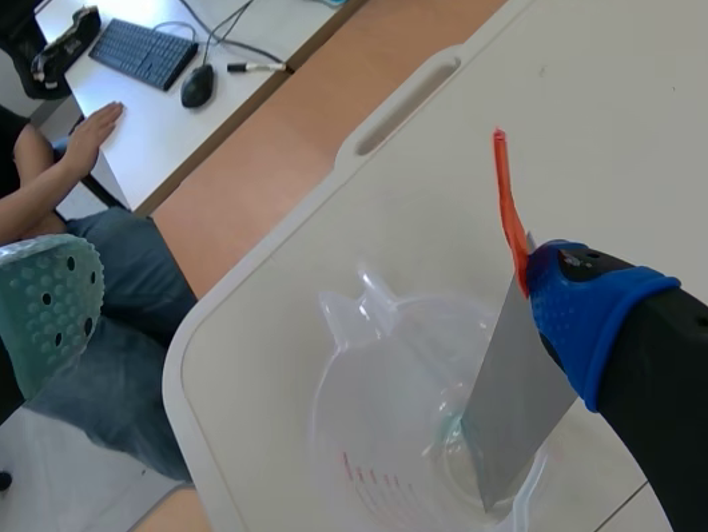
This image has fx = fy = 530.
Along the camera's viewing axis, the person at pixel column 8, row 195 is 1049 mm out.
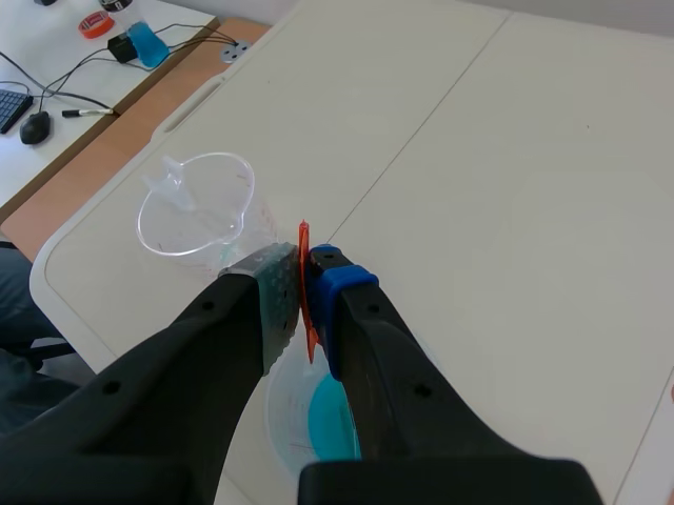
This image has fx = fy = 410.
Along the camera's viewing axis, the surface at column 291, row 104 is 453 mm out.
